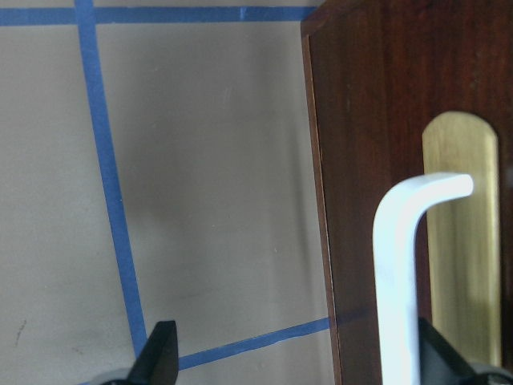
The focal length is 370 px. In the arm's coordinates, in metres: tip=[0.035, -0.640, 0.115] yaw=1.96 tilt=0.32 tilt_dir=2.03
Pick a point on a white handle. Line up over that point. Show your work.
White handle: pixel (397, 273)
Going straight down, the gripper lands at: (226, 259)
Offset right in the picture ~ 0.030 m
Offset up in the picture ~ 0.030 m (measured in the arm's xy plane; from this camera angle, the point appears below the landing spot)
Picture right, in the arm's axes = (cos(yaw), sin(yaw)) = (cos(1.96), sin(1.96)) = (-0.379, 0.925)
Picture up, in the arm's axes = (-sin(yaw), cos(yaw)) = (-0.925, -0.379)
Move = offset right * picture right + offset up * picture up = 0.030 * (-0.379, 0.925) + 0.030 * (-0.925, -0.379) = (-0.039, 0.016) m
Target = tip + move = (0.035, -0.640) + (-0.039, 0.016) = (-0.004, -0.624) m
Distance to move = sqrt((-0.039)**2 + 0.016**2) = 0.042 m
Lined up before moving (within 0.02 m)? 0.042 >= 0.02, so no
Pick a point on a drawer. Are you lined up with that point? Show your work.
Drawer: pixel (361, 160)
Going straight down, the gripper lands at: (226, 259)
Offset right in the picture ~ 0.068 m
Offset up in the picture ~ 0.071 m
Picture right, in the arm's axes = (cos(yaw), sin(yaw)) = (cos(1.96), sin(1.96)) = (-0.379, 0.925)
Picture up, in the arm's axes = (-sin(yaw), cos(yaw)) = (-0.925, -0.379)
Move = offset right * picture right + offset up * picture up = 0.068 * (-0.379, 0.925) + 0.071 * (-0.925, -0.379) = (-0.091, 0.036) m
Target = tip + move = (0.035, -0.640) + (-0.091, 0.036) = (-0.056, -0.604) m
Distance to move = sqrt((-0.091)**2 + 0.036**2) = 0.098 m
Lined up (within 0.02 m)? 0.098 >= 0.02, so no
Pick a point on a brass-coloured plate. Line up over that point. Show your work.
Brass-coloured plate: pixel (462, 240)
Going straight down, the gripper lands at: (226, 259)
Offset right in the picture ~ 0.060 m
Offset up in the picture ~ 0.039 m
Picture right, in the arm's axes = (cos(yaw), sin(yaw)) = (cos(1.96), sin(1.96)) = (-0.379, 0.925)
Picture up, in the arm's axes = (-sin(yaw), cos(yaw)) = (-0.925, -0.379)
Move = offset right * picture right + offset up * picture up = 0.060 * (-0.379, 0.925) + 0.039 * (-0.925, -0.379) = (-0.059, 0.041) m
Target = tip + move = (0.035, -0.640) + (-0.059, 0.041) = (-0.024, -0.599) m
Distance to move = sqrt((-0.059)**2 + 0.041**2) = 0.072 m
Lined up before moving (within 0.02 m)? 0.072 >= 0.02, so no
